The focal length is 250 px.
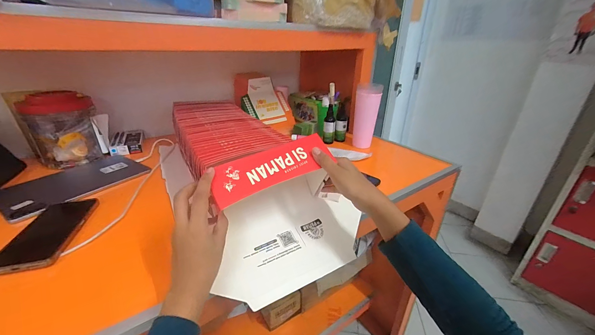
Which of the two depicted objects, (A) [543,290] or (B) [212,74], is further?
(A) [543,290]

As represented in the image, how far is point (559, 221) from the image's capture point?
1169 millimetres

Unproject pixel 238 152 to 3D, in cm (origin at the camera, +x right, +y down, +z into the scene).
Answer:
(-10.1, -2.6, 42.5)

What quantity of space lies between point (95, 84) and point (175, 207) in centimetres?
71.2

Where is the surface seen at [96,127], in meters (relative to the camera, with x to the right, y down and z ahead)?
(-0.524, -0.105, 0.651)

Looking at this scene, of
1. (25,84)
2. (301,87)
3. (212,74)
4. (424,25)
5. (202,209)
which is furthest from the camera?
(424,25)

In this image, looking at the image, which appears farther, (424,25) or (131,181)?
(424,25)

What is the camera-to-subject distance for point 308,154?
35.7 centimetres

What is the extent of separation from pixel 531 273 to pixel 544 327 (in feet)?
0.76

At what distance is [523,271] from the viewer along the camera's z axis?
1271 mm

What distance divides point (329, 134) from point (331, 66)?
297 millimetres

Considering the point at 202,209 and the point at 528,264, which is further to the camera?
the point at 528,264

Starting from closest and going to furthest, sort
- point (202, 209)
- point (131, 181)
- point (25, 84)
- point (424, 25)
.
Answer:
point (202, 209) < point (131, 181) < point (25, 84) < point (424, 25)

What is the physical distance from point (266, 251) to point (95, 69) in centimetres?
77.6

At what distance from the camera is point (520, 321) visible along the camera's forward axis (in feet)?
3.98

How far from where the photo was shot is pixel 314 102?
916 mm

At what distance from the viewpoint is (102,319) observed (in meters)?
0.61

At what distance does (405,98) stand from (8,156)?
6.442ft

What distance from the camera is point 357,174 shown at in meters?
0.34

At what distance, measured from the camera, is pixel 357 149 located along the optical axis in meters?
0.77

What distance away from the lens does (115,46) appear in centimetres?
74.6

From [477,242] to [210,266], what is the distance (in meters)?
1.76

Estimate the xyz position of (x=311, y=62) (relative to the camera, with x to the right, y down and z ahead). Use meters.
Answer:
(0.054, -0.414, 0.989)
